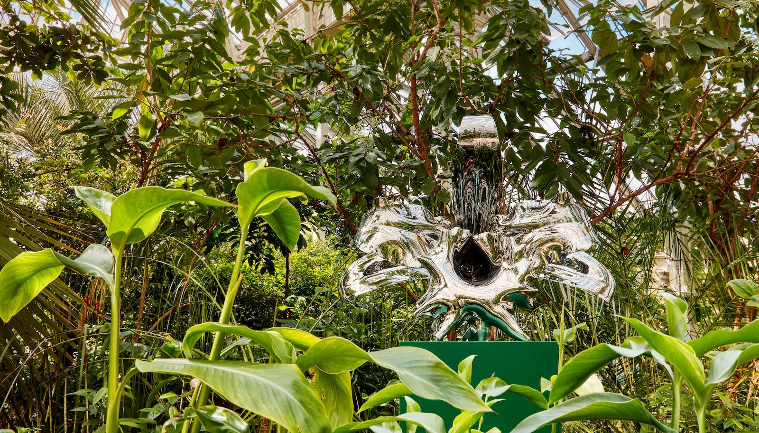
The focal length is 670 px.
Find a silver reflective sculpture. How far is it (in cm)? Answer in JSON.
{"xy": [476, 246], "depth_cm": 302.0}
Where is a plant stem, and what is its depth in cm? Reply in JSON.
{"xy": [676, 401], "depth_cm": 173.1}
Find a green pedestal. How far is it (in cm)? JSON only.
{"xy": [499, 367], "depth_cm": 257.6}
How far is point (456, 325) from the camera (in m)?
2.900
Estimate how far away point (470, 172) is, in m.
3.100
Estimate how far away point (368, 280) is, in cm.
293.1
